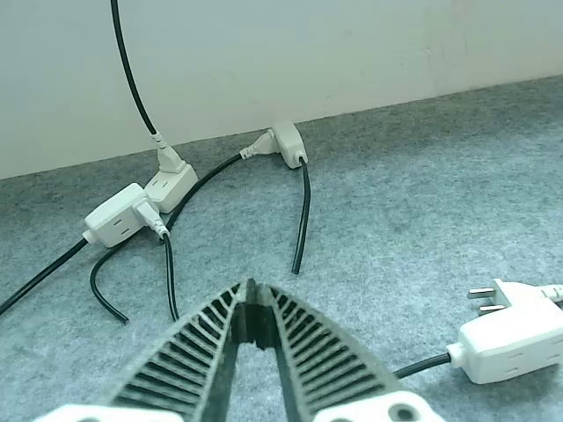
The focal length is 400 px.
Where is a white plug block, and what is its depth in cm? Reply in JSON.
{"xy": [167, 188], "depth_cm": 34.2}
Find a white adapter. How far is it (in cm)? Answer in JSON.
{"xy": [129, 210], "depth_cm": 30.6}
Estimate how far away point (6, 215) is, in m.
0.38
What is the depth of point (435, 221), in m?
0.29
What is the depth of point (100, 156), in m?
0.44
